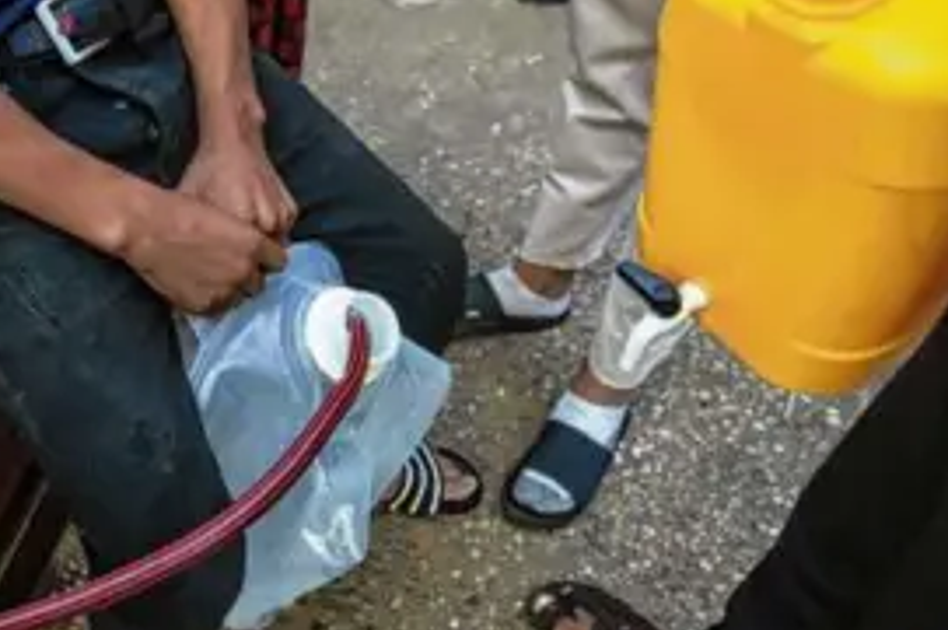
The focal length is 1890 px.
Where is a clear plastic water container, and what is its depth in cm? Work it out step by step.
Location: (278, 404)
Opposite edges: (299, 596), (316, 246)
Span in the image = sqrt((316 - 299)**2 + (596 - 246)**2) = 350 px
Real span ~ 34.7 cm
Depth = focal length * real span / span in the image = 1890 * 34.7 / 350 = 187.4 cm
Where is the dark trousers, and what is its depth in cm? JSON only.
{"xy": [124, 330], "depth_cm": 172.7}
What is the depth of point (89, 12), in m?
1.739
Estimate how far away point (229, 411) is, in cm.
185.3
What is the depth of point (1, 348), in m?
1.715
